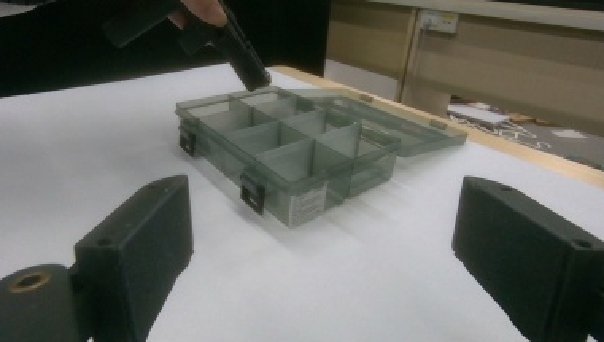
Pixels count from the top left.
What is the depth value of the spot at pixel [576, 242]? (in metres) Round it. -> Close to 0.07 metres.
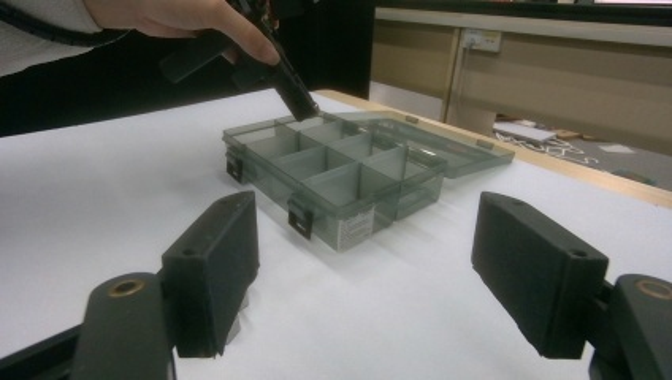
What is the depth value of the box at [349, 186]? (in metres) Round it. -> Close to 0.30 metres.
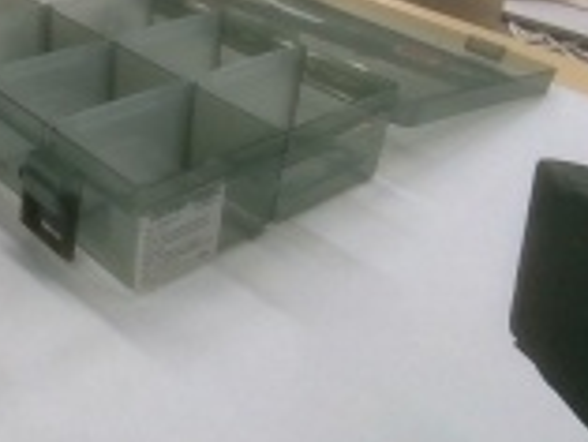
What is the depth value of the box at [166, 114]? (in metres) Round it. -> Close to 0.29 metres.
